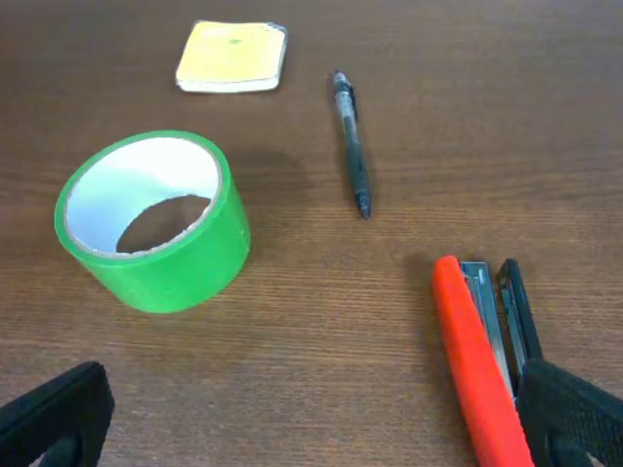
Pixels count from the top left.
Operator: If I push the green tape roll from its left side, will it move toward the centre or away from the centre of the photo?
Robot: toward the centre
Operator: Suppose the green tape roll moved straight down the image without any sideways drift. Would it end up in the left half of the frame?
Robot: yes
Operator: Treating the image as a 2D array with row 0 at the bottom, is the yellow spiral notepad in a higher-numbered row than the green tape roll?
Robot: yes
